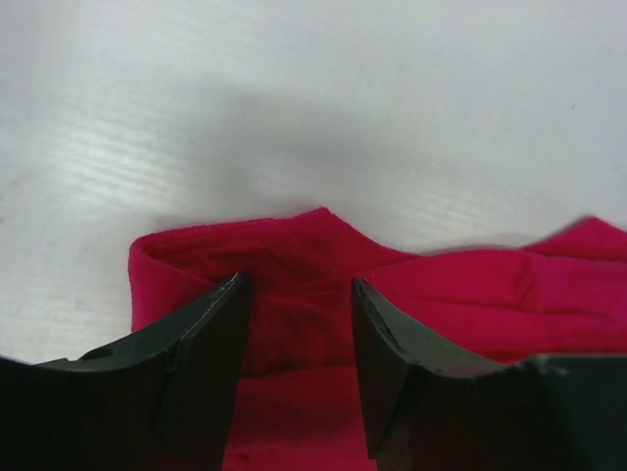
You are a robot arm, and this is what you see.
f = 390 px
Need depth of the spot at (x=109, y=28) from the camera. 128 mm
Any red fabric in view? yep
